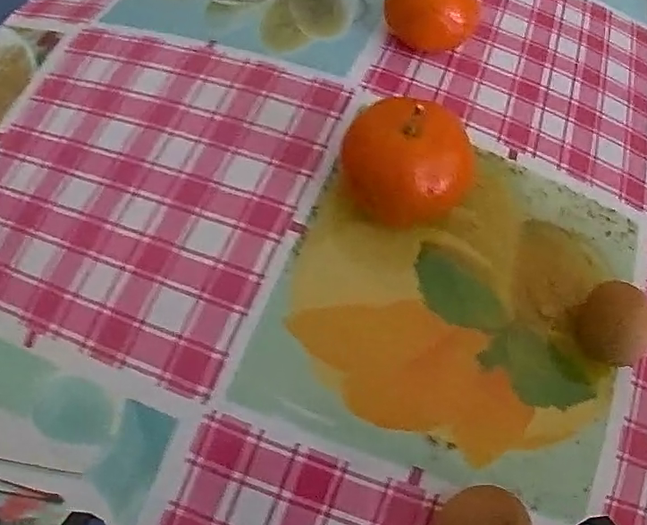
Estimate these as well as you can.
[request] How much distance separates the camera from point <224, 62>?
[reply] Depth: 197 mm.
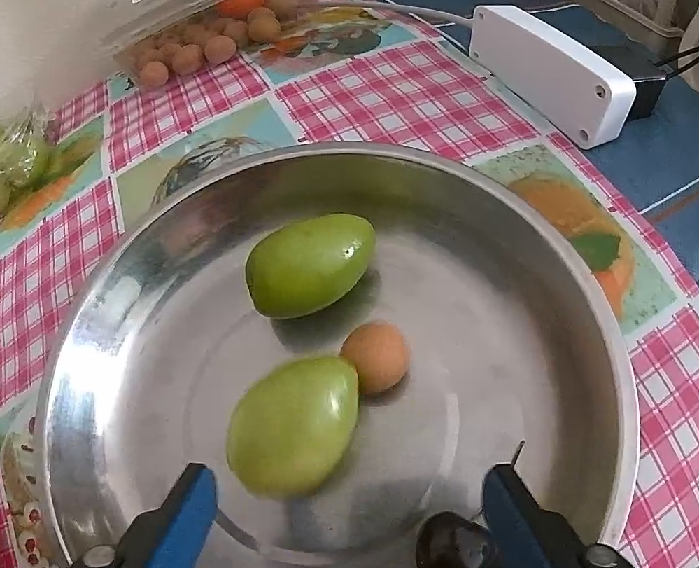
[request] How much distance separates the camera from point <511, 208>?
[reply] Depth: 157 mm.
